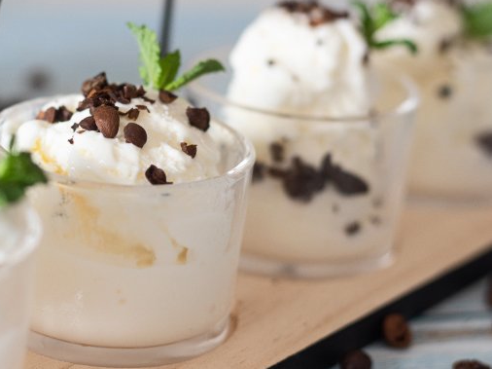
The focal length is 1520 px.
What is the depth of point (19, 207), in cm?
35.0
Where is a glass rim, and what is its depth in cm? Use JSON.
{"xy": [91, 184], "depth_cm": 38.2}
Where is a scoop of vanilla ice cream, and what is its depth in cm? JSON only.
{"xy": [117, 150], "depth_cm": 39.5}
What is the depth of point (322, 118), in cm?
46.0
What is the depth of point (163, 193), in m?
0.386
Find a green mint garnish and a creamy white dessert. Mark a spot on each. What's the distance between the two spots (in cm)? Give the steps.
Green mint garnish: pixel (165, 63), depth: about 43.6 cm
Creamy white dessert: pixel (131, 220), depth: about 38.5 cm
Gap across the image: about 4.4 cm
Depth gap = 43.6 - 38.5 = 5.1 cm
Total distance = sqrt(gap across the image^2 + depth gap^2) = sqrt(4.4^2 + 5.1^2) = 6.7 cm
